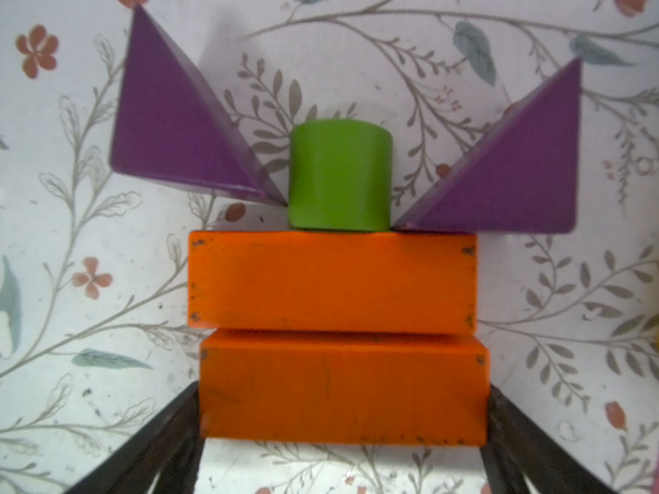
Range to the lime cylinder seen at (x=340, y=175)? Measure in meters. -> 0.081 meters.
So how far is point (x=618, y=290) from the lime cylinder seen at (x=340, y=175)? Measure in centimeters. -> 10.4 centimeters.
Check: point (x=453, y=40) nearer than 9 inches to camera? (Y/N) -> Y.
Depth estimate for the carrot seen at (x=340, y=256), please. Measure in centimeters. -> 8.4 centimeters.
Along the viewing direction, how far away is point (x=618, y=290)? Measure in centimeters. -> 9.2 centimeters.
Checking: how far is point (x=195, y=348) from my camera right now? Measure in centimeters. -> 10.4 centimeters.
